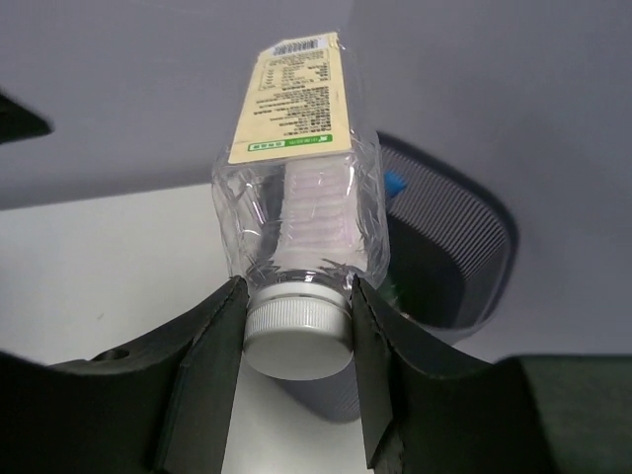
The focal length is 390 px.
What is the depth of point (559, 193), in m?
0.43
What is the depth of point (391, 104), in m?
0.64
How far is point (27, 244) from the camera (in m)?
0.60
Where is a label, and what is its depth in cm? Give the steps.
Pixel: (292, 116)
Endpoints: (244, 103), (343, 92)
Size in the image = √((343 − 244)² + (103 − 92)²) = 100 px
Physical size ≈ 5.0 cm
Depth = focal length × physical size / size in the image = 390 × 5.0 / 100 = 19.5 cm
